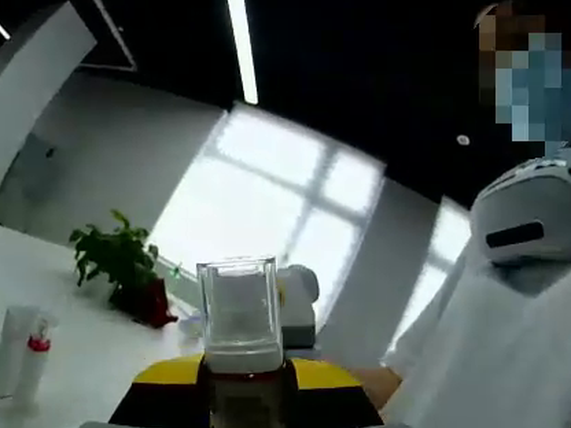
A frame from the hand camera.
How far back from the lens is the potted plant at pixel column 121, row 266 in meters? Roughly 0.92m.
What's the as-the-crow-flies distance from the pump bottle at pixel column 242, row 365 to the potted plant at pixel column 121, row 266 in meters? Roughly 1.02m.
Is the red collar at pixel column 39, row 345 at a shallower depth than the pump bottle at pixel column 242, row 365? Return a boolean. False
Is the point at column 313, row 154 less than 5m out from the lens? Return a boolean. True
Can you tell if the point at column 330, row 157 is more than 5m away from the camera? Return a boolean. False
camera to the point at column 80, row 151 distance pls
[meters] Roughly 2.64m.
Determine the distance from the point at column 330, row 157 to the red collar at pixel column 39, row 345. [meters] Roughly 2.80m.
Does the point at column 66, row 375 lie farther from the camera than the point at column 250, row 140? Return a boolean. False
